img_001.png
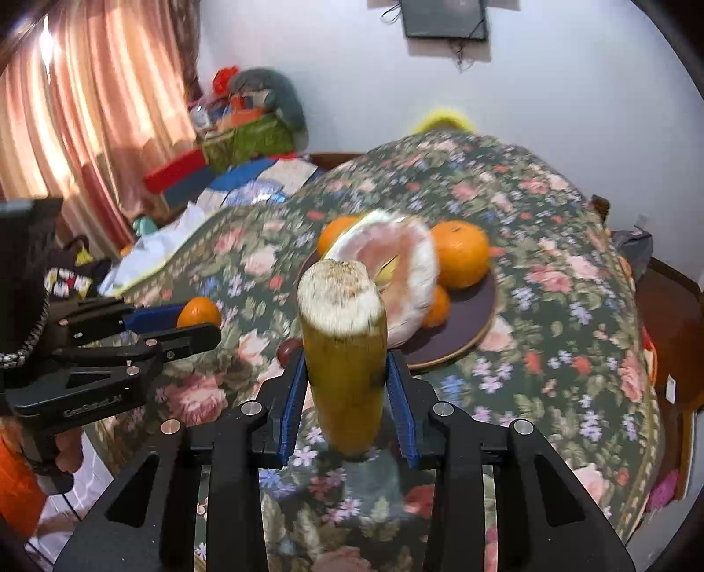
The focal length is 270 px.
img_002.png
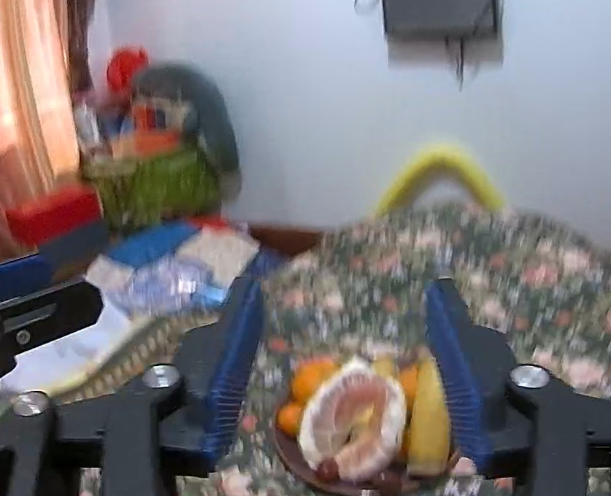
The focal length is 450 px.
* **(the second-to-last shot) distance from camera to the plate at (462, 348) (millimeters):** 188
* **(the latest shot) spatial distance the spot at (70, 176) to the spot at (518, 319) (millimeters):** 1799
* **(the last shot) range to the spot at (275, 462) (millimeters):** 407
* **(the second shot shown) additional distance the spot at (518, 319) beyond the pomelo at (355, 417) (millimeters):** 164
